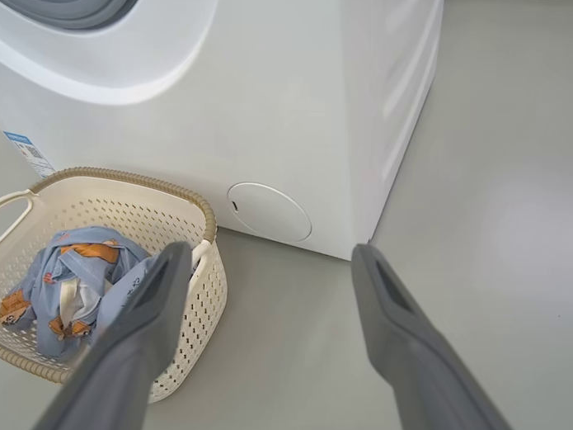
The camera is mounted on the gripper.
**Question:** Find the depth of the floor at x=564, y=231.
1. 48.4cm
2. 30.8cm
**Answer:** 1. 48.4cm

**Question:** Is the spot at pixel x=325, y=196 nearer the camera than the spot at pixel x=344, y=115 is?
1. Yes
2. No
**Answer:** 2. No

**Question:** Of the spot at pixel x=121, y=153 and the spot at pixel x=364, y=131, is the latter farther from the camera?
1. No
2. Yes
**Answer:** 1. No

**Question:** From this vantage point, how far off is the spot at pixel x=467, y=174?
1. 56.4cm
2. 88.7cm
3. 219.1cm
4. 139.4cm
**Answer:** 1. 56.4cm

**Question:** Tell me if the spot at pixel x=152, y=18 is nearer to the camera than 16cm.
1. Yes
2. No
**Answer:** 2. No

**Question:** Give the depth of the spot at pixel x=294, y=188 relative to the camera.
1. 40.9cm
2. 10.6cm
3. 20.8cm
4. 5.4cm
**Answer:** 1. 40.9cm

